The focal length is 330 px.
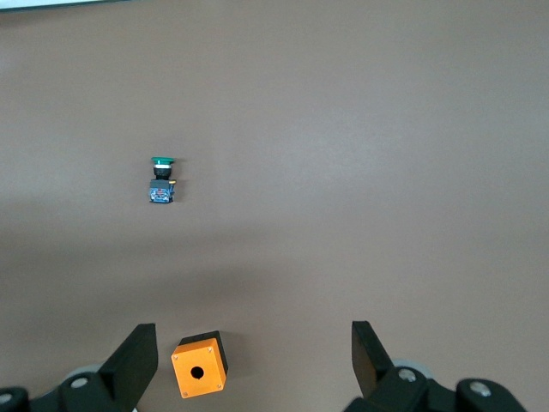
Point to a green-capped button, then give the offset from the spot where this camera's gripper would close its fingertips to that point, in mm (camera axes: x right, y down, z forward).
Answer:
[162, 178], offset (-186, -109, 408)

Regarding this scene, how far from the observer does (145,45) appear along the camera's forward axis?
1.889ft

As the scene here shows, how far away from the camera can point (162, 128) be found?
586 mm

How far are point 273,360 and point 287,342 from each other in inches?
1.69

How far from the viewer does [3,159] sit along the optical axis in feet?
1.93

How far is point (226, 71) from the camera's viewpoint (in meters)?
0.58

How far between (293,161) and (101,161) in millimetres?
343

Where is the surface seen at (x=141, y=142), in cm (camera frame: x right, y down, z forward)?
(-24.1, -11.6, 58.7)

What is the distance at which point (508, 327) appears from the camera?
61.1 centimetres

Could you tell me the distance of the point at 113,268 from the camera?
1.979 feet

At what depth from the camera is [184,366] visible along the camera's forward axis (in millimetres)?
552

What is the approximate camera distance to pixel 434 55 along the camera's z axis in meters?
0.58

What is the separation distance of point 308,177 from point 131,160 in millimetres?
316

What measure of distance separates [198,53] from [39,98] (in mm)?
294

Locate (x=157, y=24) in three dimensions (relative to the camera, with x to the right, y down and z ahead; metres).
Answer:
(-0.208, -0.319, 0.574)
